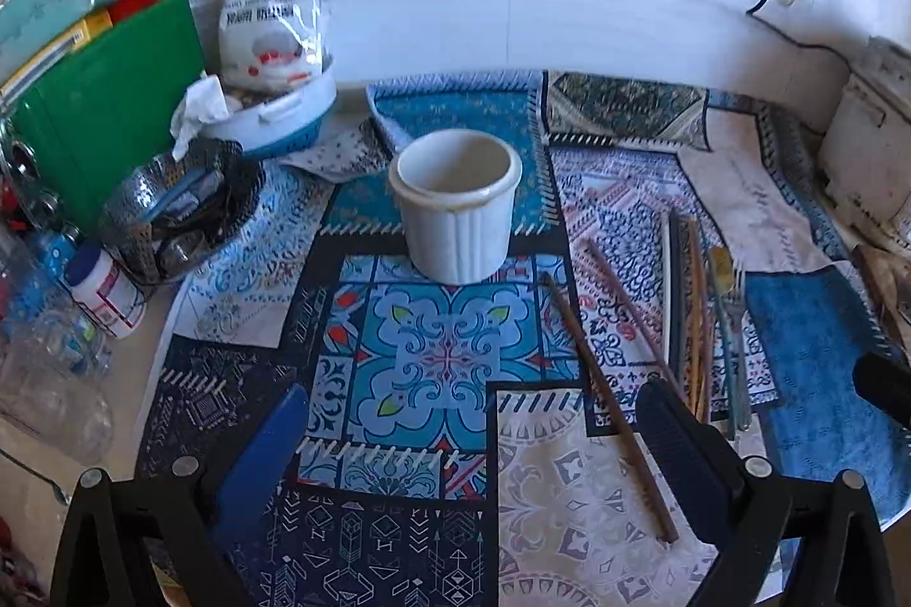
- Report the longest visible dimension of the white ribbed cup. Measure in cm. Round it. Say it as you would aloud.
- Twelve centimetres.
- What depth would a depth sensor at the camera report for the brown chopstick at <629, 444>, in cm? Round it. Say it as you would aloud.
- Twenty-four centimetres.
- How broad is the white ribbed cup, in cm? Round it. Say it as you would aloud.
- Eight centimetres.
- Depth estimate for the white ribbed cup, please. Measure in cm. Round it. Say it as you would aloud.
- Thirty-one centimetres.
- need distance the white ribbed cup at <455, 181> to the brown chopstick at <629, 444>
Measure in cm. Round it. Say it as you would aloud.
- Twenty-four centimetres.
